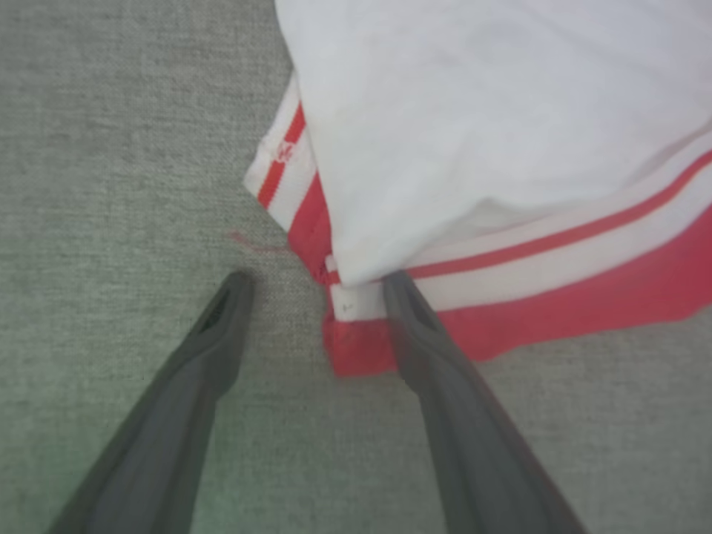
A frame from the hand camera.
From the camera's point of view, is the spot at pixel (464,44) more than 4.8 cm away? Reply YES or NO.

YES

